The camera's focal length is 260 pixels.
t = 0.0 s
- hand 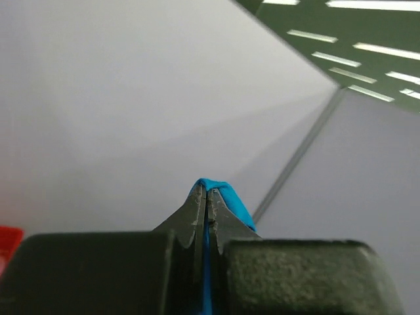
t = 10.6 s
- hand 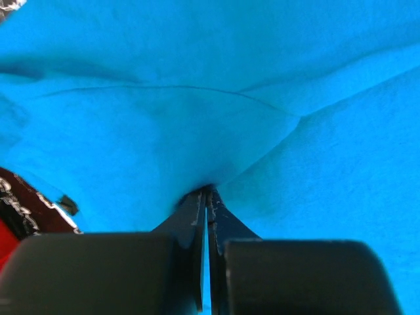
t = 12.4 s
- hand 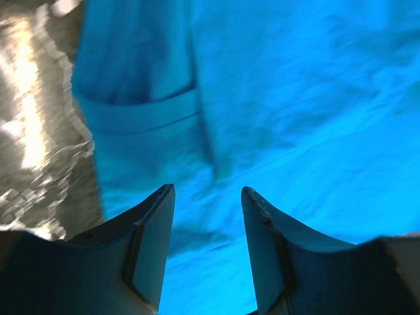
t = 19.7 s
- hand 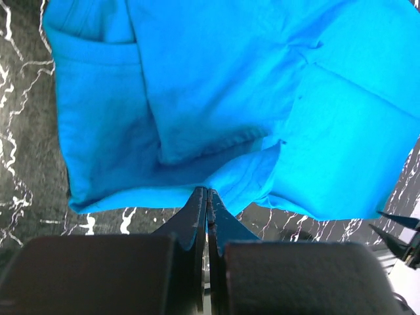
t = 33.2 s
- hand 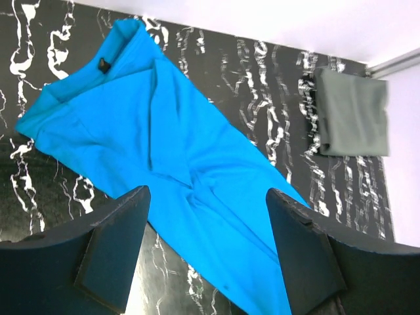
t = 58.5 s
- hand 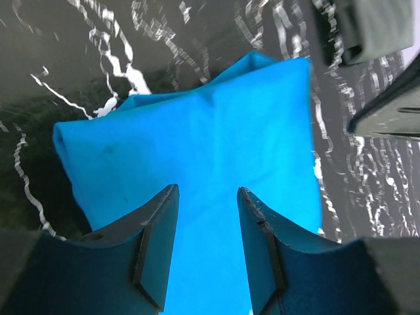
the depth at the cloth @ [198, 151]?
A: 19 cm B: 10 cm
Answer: A
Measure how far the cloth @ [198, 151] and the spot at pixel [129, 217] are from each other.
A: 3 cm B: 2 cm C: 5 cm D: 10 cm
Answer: D
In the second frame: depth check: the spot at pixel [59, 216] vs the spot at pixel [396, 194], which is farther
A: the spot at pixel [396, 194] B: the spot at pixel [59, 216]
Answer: B
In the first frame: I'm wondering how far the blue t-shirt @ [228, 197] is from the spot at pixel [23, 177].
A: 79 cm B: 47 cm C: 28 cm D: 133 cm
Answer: A
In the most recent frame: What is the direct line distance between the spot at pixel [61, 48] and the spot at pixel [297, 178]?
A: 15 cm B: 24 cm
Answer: B
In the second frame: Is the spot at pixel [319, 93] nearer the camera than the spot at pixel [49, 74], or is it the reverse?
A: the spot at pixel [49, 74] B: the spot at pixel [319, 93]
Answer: B
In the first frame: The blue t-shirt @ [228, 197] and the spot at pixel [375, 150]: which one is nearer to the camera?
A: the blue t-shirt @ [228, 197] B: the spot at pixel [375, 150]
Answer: A
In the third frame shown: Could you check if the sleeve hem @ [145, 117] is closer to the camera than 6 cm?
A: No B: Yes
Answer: A
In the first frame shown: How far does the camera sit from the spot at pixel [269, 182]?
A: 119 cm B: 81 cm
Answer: A
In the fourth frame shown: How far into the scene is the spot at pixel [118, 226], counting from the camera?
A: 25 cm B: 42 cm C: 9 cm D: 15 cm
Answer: A
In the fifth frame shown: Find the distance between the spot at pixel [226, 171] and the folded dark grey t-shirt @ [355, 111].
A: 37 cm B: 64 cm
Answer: A
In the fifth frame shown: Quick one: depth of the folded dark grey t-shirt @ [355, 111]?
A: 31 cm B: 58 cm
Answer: B
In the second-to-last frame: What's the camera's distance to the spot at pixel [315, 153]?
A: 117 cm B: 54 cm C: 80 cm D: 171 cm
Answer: B
